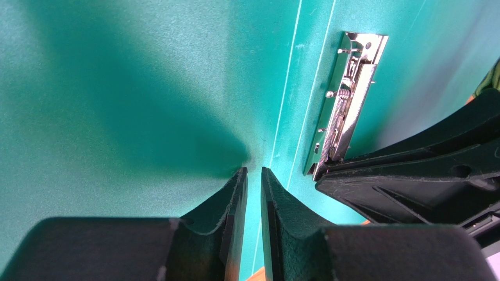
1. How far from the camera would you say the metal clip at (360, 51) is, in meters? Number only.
0.147
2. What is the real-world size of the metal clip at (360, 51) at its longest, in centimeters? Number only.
9.9
